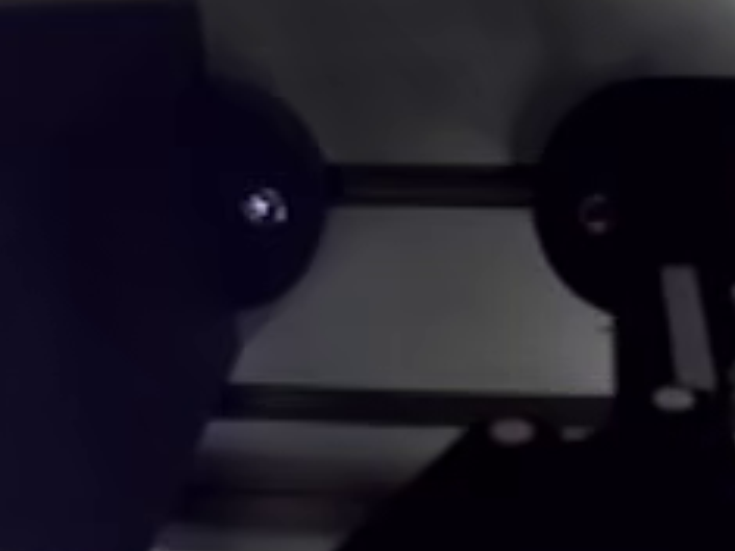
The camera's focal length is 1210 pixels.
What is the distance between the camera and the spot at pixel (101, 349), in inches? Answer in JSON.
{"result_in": 6.9}
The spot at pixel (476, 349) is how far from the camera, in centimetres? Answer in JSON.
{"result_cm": 23.7}
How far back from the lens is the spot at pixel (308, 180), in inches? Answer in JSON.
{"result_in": 8.6}
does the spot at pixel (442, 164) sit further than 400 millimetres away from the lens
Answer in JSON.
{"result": false}
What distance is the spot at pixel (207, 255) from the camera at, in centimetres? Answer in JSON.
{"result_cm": 22.0}
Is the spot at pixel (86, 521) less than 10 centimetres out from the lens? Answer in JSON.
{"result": false}
